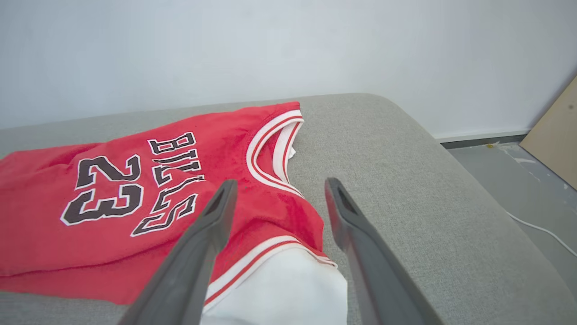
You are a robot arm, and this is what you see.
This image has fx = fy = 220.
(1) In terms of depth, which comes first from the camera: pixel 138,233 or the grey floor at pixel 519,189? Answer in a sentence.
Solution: Between the grey floor at pixel 519,189 and pixel 138,233, the nearer to the camera turns out to be pixel 138,233.
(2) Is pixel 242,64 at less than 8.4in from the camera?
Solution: no
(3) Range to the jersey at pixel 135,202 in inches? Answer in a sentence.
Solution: The image puts the jersey at pixel 135,202 at a depth of 9.2in.
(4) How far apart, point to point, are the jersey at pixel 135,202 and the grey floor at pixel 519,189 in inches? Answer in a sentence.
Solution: The distance of the jersey at pixel 135,202 from the grey floor at pixel 519,189 is about 41.2in.
